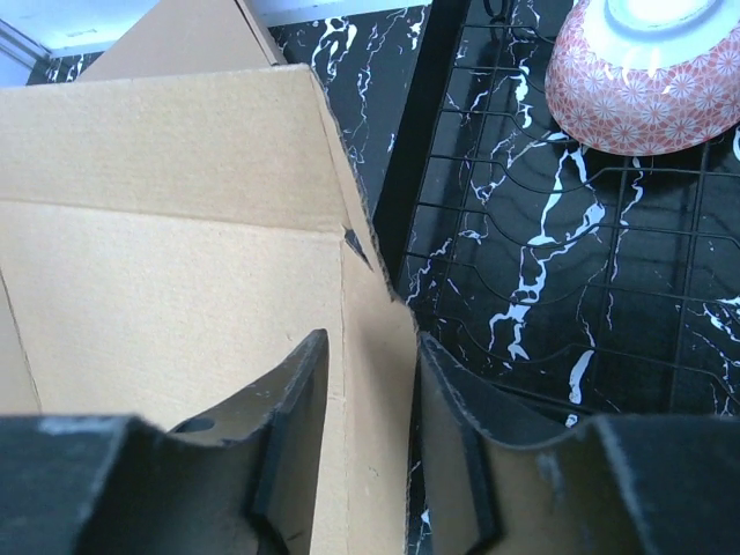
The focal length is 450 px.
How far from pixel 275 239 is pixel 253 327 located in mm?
45

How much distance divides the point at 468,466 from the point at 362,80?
0.38 meters

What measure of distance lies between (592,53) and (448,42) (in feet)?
0.35

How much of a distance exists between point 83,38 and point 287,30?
35.0 cm

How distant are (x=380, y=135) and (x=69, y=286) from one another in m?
0.24

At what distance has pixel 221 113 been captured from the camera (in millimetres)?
140

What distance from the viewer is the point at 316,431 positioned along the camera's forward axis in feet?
0.37

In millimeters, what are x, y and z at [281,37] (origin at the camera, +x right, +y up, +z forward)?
(-92, 242, 444)

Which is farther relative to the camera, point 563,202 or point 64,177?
point 563,202

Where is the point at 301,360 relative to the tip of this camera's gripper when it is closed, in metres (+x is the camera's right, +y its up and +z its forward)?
(-0.017, 0.000, -0.035)

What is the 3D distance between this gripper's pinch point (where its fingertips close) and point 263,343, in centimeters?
7.5

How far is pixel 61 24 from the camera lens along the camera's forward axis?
0.59 metres

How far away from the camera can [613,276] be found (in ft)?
0.88

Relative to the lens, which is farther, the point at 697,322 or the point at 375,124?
the point at 375,124

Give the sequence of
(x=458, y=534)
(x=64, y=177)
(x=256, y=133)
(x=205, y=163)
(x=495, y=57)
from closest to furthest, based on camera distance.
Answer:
(x=458, y=534), (x=256, y=133), (x=205, y=163), (x=64, y=177), (x=495, y=57)

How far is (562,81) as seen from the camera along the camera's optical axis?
0.847ft

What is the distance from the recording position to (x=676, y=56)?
0.22m

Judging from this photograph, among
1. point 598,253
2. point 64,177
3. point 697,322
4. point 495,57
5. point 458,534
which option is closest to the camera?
point 458,534

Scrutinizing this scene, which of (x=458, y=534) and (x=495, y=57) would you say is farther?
(x=495, y=57)

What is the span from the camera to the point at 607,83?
235mm

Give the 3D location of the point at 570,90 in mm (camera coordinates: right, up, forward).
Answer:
(111, 108, 254)

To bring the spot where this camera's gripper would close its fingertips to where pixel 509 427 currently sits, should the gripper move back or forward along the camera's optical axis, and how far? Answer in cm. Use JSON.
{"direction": "back", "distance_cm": 7.7}

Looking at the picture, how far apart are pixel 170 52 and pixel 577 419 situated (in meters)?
0.44

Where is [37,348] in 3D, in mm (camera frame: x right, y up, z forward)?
(-218, -43, 290)

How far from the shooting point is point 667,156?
27.3 cm

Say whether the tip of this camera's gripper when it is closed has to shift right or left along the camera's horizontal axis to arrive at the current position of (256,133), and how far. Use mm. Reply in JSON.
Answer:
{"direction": "left", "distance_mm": 35}

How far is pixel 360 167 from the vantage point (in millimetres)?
363
